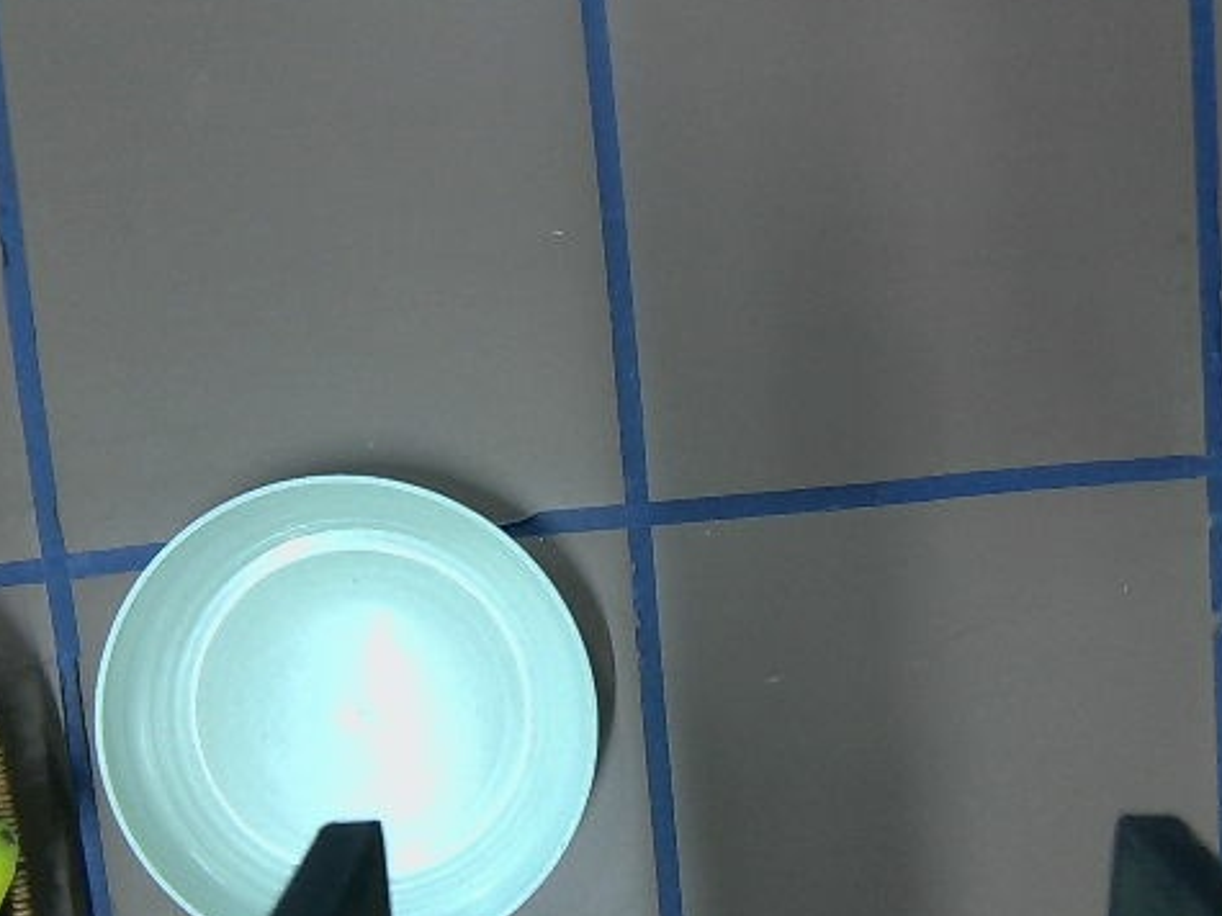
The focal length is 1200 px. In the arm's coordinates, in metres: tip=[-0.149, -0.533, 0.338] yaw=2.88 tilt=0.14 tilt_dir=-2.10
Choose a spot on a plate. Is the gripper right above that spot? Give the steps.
Plate: at (340, 649)
Going straight down, the gripper lands at: (679, 589)
Gap right in the image ≈ -0.138 m
Gap up in the image ≈ -0.022 m
Image right, in the arm's axes = (cos(yaw), sin(yaw)) = (cos(2.88), sin(2.88)) = (-0.966, 0.259)
Image up, in the arm's axes = (-sin(yaw), cos(yaw)) = (-0.259, -0.966)
Move = gap right × image right + gap up × image up = -0.138 × (-0.966, 0.259) + (-0.022) × (-0.259, -0.966) = (0.139, -0.014) m
Target = tip + move = (-0.149, -0.533) + (0.139, -0.014) = (-0.010, -0.547) m
Length of the move = √(0.139² + (-0.014)²) = 0.140 m
Lined up (within 0.02 m)? 0.140 ≥ 0.02, so no
